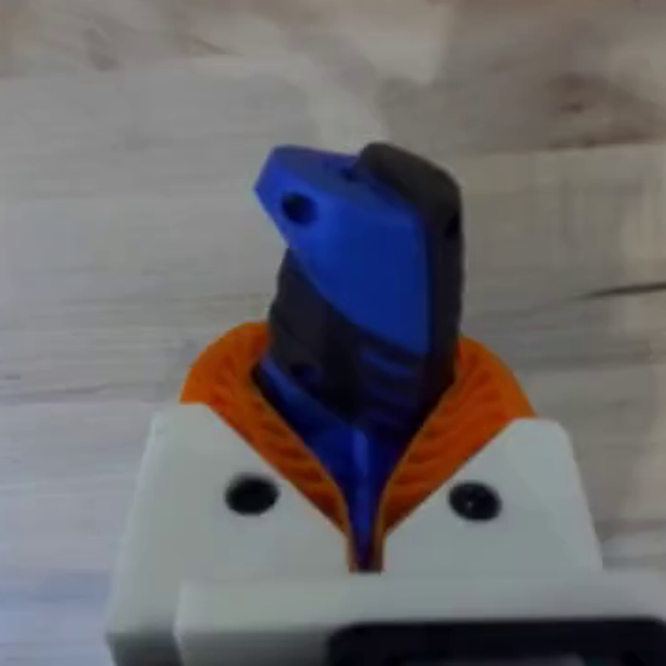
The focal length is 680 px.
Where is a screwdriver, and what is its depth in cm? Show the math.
Position in the image: (362, 275)
Edge pixels: (261, 358), (455, 356)
Span in the image = √((455 − 261)² + (358 − 356)²) = 194 px
Actual span ≈ 5.0 cm
Distance = focal length × actual span / span in the image = 680 × 5.0 / 194 = 17.5 cm
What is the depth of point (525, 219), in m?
0.272
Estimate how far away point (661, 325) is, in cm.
28.4
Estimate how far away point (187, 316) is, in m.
0.289
